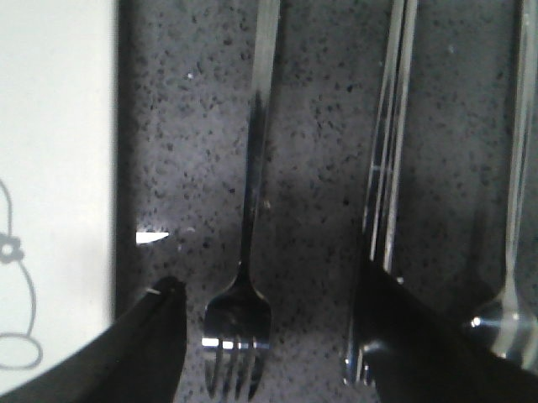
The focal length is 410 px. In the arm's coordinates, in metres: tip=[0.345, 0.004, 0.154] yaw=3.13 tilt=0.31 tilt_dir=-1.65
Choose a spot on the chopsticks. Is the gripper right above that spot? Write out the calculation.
Chopsticks: pixel (388, 168)
Where the gripper would land: (273, 271)
Gap right in the image ≈ 0.045 m
Gap up in the image ≈ 0.038 m
Image right, in the arm's axes = (cos(yaw), sin(yaw)) = (cos(3.13), sin(3.13)) = (-1.000, 0.012)
Image up, in the arm's axes = (-sin(yaw), cos(yaw)) = (-0.012, -1.000)
Move = gap right × image right + gap up × image up = 0.045 × (-1.000, 0.012) + 0.038 × (-0.012, -1.000) = (-0.045, -0.037) m
Goal = tip + move = (0.345, 0.004) + (-0.045, -0.037) = (0.300, -0.033) m
Length of the move = √((-0.045)² + (-0.037)²) = 0.058 m
Lined up (within 0.02 m)? 0.058 ≥ 0.02, so no
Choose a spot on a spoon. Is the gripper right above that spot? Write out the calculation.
Spoon: pixel (514, 253)
Where the gripper would land: (273, 271)
Gap right in the image ≈ 0.093 m
Gap up in the image ≈ 0.003 m
Image right, in the arm's axes = (cos(yaw), sin(yaw)) = (cos(3.13), sin(3.13)) = (-1.000, 0.012)
Image up, in the arm's axes = (-sin(yaw), cos(yaw)) = (-0.012, -1.000)
Move = gap right × image right + gap up × image up = 0.093 × (-1.000, 0.012) + 0.003 × (-0.012, -1.000) = (-0.093, -0.002) m
Goal = tip + move = (0.345, 0.004) + (-0.093, -0.002) = (0.252, 0.002) m
Length of the move = √((-0.093)² + (-0.002)²) = 0.093 m
Lined up (within 0.02 m)? 0.093 ≥ 0.02, so no
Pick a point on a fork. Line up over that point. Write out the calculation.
Fork: pixel (245, 278)
Where the gripper would land: (273, 271)
Gap right in the image ≈ -0.010 m
Gap up in the image ≈ -0.002 m
Image right, in the arm's axes = (cos(yaw), sin(yaw)) = (cos(3.13), sin(3.13)) = (-1.000, 0.012)
Image up, in the arm's axes = (-sin(yaw), cos(yaw)) = (-0.012, -1.000)
Move = gap right × image right + gap up × image up = -0.010 × (-1.000, 0.012) + (-0.002) × (-0.012, -1.000) = (0.010, 0.002) m
Goal = tip + move = (0.345, 0.004) + (0.010, 0.002) = (0.355, 0.006) m
Length of the move = √(0.010² + 0.002²) = 0.010 m
Lined up to begin with (within 0.02 m)? 0.010 < 0.02, so yes
